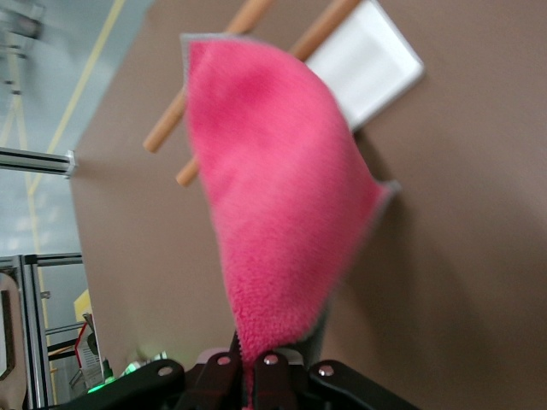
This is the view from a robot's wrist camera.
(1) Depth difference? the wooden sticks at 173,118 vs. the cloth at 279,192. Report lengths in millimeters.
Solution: 167 mm
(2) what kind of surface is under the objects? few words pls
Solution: plain brown tabletop
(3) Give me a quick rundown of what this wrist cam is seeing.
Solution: A black gripper is holding a bright pink cloth with grey edging above a brown surface. Behind the cloth are two wooden rods and a white rectangular object. Past the edge of the surface there's a grey floor with yellow lines and some metal framing.
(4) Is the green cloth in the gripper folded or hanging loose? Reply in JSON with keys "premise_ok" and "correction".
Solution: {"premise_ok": false, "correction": "The cloth in the gripper is pink with grey edging, not green."}
